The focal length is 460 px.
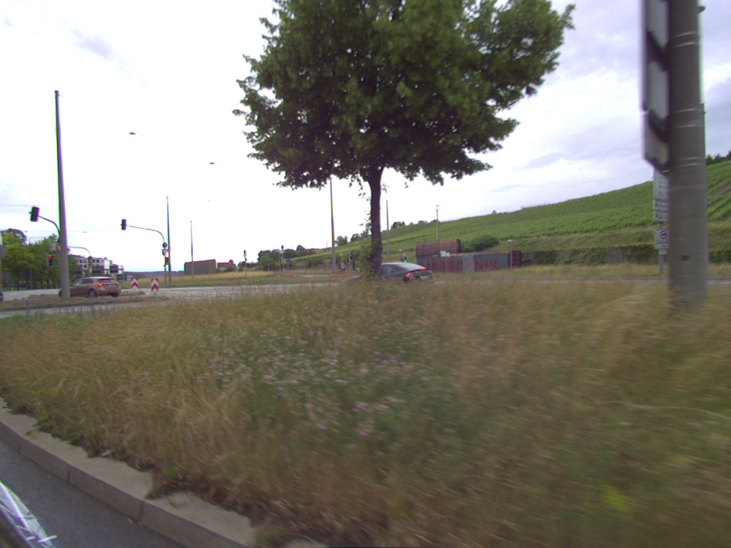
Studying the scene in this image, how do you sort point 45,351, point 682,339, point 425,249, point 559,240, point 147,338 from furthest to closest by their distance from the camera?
point 425,249 > point 559,240 > point 147,338 > point 45,351 > point 682,339

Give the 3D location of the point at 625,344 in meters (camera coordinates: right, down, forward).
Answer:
(2.19, 0.57, 3.80)

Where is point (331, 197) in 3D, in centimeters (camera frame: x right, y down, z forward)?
(-414, -921, 5612)

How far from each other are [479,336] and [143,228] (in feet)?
158

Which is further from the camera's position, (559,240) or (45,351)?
(559,240)

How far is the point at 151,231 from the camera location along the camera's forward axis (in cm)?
4763

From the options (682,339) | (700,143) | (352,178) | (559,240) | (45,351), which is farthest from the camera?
(559,240)

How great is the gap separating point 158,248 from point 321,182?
1730 inches

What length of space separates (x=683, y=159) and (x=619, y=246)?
5485cm

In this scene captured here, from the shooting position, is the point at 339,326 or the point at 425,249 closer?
the point at 339,326

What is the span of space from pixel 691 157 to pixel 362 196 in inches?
249

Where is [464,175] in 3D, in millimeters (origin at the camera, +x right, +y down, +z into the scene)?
(2081, -2014, 9511)

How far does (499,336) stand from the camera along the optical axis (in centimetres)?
527

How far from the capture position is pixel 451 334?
584 centimetres

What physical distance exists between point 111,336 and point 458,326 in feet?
17.7

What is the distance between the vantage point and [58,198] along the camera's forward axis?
87.4 feet

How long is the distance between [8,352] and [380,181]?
23.7 ft

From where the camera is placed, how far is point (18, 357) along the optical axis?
6811mm

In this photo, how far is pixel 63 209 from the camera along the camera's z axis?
26.8 meters

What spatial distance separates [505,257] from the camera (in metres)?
61.9

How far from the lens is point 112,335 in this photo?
724 centimetres

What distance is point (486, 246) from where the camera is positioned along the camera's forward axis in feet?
238

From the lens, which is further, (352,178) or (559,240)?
(559,240)
